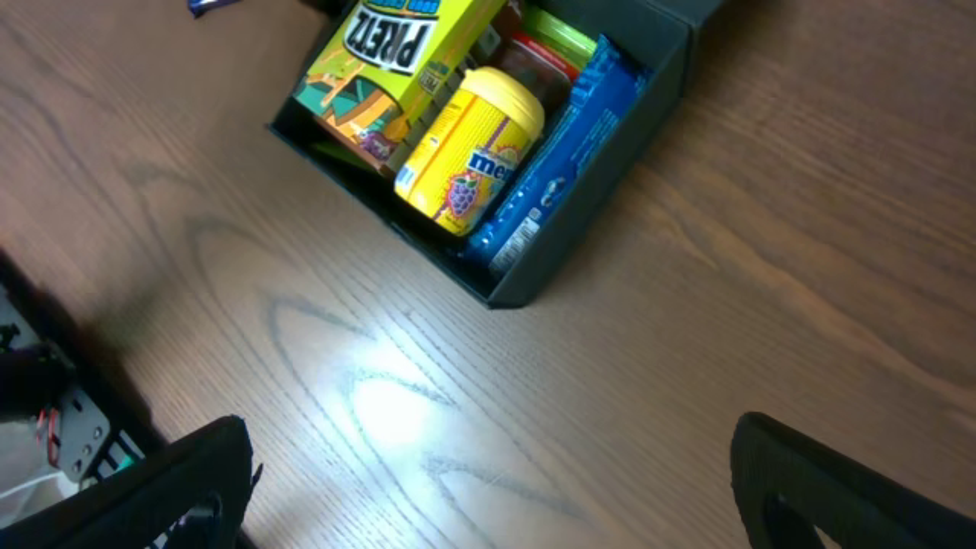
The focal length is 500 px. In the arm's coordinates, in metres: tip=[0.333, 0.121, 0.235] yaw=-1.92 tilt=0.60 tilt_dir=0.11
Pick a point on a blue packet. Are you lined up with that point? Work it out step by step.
Blue packet: pixel (612, 83)
Spot straight below the gripper: (592, 361)
Gap right in the picture ~ 0.019 m
Gap up in the picture ~ 0.171 m
Picture right, in the arm's axes = (cos(yaw), sin(yaw)) = (cos(-1.92), sin(-1.92)) = (-0.342, -0.940)
Picture up, in the arm's axes = (-sin(yaw), cos(yaw)) = (0.940, -0.342)
Move = gap right * picture right + gap up * picture up = 0.019 * (-0.342, -0.940) + 0.171 * (0.940, -0.342) = (0.154, -0.076) m
Target = tip + move = (0.333, 0.121) + (0.154, -0.076) = (0.487, 0.045) m
Distance to move = sqrt(0.154**2 + (-0.076)**2) = 0.172 m
Lined up (within 0.02 m)? 0.172 >= 0.02, so no
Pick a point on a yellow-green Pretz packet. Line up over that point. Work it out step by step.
Yellow-green Pretz packet: pixel (401, 43)
Spot straight below the gripper: (592, 361)
Gap right in the picture ~ -0.101 m
Gap up in the picture ~ 0.190 m
Picture right, in the arm's axes = (cos(yaw), sin(yaw)) = (cos(-1.92), sin(-1.92)) = (-0.342, -0.940)
Picture up, in the arm's axes = (-sin(yaw), cos(yaw)) = (0.940, -0.342)
Move = gap right * picture right + gap up * picture up = -0.101 * (-0.342, -0.940) + 0.190 * (0.940, -0.342) = (0.213, 0.030) m
Target = tip + move = (0.333, 0.121) + (0.213, 0.030) = (0.546, 0.151) m
Distance to move = sqrt(0.213**2 + 0.030**2) = 0.215 m
Lined up already (within 0.02 m)? 0.215 >= 0.02, so no
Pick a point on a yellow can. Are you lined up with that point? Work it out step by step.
Yellow can: pixel (476, 144)
Spot straight below the gripper: (592, 361)
Gap right in the picture ~ -0.055 m
Gap up in the picture ~ 0.126 m
Picture right, in the arm's axes = (cos(yaw), sin(yaw)) = (cos(-1.92), sin(-1.92)) = (-0.342, -0.940)
Picture up, in the arm's axes = (-sin(yaw), cos(yaw)) = (0.940, -0.342)
Move = gap right * picture right + gap up * picture up = -0.055 * (-0.342, -0.940) + 0.126 * (0.940, -0.342) = (0.137, 0.009) m
Target = tip + move = (0.333, 0.121) + (0.137, 0.009) = (0.470, 0.130) m
Distance to move = sqrt(0.137**2 + 0.009**2) = 0.137 m
Lined up (within 0.02 m)? 0.137 >= 0.02, so no
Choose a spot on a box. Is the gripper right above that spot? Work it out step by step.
Box: pixel (651, 28)
Spot straight below the gripper: (592, 361)
Gap right in the picture ~ 0.042 m
Gap up in the picture ~ 0.189 m
Picture right, in the arm's axes = (cos(yaw), sin(yaw)) = (cos(-1.92), sin(-1.92)) = (-0.342, -0.940)
Picture up, in the arm's axes = (-sin(yaw), cos(yaw)) = (0.940, -0.342)
Move = gap right * picture right + gap up * picture up = 0.042 * (-0.342, -0.940) + 0.189 * (0.940, -0.342) = (0.163, -0.104) m
Target = tip + move = (0.333, 0.121) + (0.163, -0.104) = (0.496, 0.017) m
Distance to move = sqrt(0.163**2 + (-0.104)**2) = 0.193 m
Lined up (within 0.02 m)? 0.193 >= 0.02, so no
